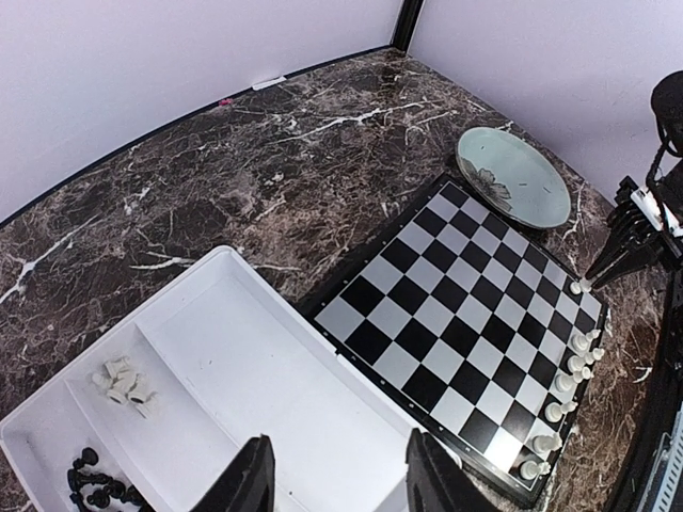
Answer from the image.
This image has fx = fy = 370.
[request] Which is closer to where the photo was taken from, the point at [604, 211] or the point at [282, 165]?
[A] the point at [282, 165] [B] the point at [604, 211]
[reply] A
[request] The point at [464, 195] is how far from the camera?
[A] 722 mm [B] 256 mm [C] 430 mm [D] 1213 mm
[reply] C
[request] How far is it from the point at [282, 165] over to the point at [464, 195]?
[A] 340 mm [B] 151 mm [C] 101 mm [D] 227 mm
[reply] D
